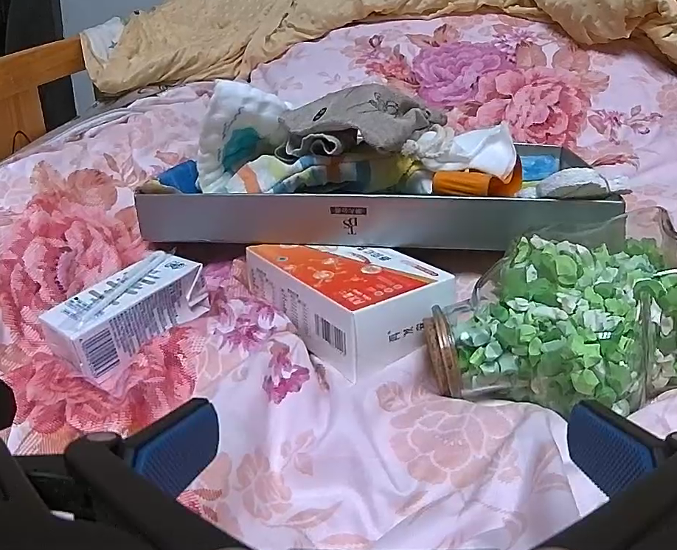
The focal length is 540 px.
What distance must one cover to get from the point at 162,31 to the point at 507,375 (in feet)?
2.669

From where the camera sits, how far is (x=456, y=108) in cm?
63.2

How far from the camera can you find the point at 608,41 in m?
0.612

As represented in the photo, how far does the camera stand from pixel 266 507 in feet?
0.744

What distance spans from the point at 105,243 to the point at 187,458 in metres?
0.313

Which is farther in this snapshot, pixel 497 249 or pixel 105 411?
pixel 497 249

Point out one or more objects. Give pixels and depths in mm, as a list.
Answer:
- orange-and-white box [350, 302]: 287 mm
- white carton [122, 313]: 320 mm
- shallow silver tray [380, 217]: 347 mm

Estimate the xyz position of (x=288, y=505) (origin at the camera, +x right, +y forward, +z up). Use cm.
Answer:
(-2.4, 22.7, -10.2)

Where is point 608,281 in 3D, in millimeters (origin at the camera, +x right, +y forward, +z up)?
(145, 271, -4)

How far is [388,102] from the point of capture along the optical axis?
1.308 feet

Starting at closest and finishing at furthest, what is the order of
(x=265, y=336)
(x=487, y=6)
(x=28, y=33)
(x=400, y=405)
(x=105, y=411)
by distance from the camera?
1. (x=105, y=411)
2. (x=400, y=405)
3. (x=265, y=336)
4. (x=487, y=6)
5. (x=28, y=33)

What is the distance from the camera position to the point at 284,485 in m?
0.237

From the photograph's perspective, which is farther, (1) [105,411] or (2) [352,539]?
(1) [105,411]

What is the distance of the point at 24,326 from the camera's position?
331 millimetres

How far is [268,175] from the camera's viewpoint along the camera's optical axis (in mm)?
388

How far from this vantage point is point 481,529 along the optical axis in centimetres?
19.6

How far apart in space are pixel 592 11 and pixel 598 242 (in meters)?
0.449

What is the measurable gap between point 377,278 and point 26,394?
0.209m
